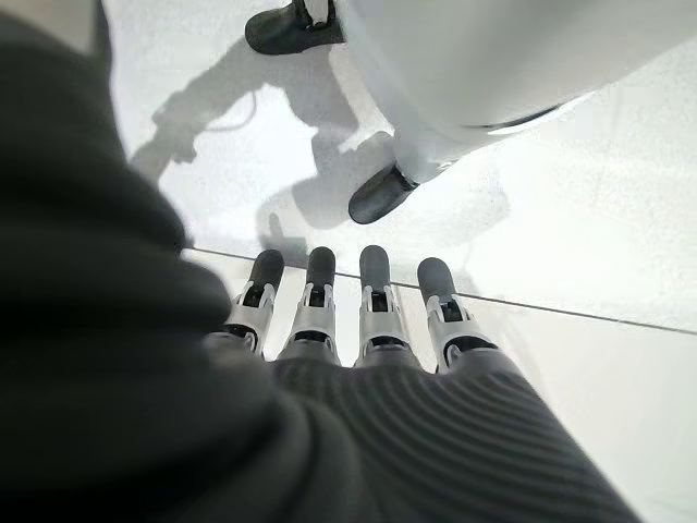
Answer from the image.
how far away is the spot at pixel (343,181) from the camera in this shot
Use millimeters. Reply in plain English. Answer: Roughly 553 mm from the viewpoint.
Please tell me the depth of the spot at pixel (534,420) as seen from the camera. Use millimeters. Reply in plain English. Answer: The camera is 60 mm from the spot at pixel (534,420).
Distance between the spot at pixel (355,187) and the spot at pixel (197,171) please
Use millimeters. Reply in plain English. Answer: It's about 295 mm.
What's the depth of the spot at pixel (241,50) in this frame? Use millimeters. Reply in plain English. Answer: 564 mm.
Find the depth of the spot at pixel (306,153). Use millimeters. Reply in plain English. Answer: The camera is 562 mm from the spot at pixel (306,153).
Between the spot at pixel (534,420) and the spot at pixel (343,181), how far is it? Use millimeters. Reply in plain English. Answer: Close to 521 mm.
